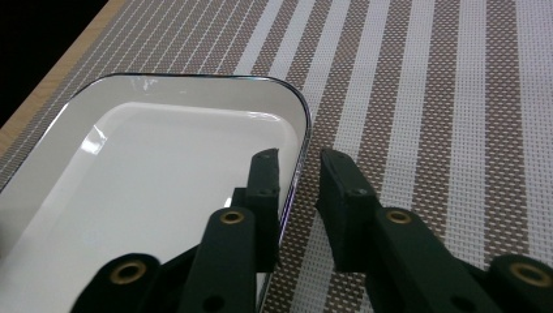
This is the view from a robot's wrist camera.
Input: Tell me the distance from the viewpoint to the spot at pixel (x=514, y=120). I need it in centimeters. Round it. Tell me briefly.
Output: The z-distance from the camera to the spot at pixel (x=514, y=120) is 11cm.
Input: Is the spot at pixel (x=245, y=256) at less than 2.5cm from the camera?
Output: No.
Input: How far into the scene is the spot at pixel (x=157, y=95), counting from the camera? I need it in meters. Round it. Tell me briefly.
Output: Looking through the camera, the spot at pixel (x=157, y=95) is about 0.16m away.
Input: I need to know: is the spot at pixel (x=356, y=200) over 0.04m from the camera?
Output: Yes.
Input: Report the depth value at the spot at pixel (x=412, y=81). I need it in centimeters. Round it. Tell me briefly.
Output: The spot at pixel (x=412, y=81) appears at a camera distance of 13cm.
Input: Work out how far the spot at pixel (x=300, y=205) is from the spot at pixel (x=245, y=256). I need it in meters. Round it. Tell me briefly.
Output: The distance from the spot at pixel (x=300, y=205) to the spot at pixel (x=245, y=256) is 0.06m.
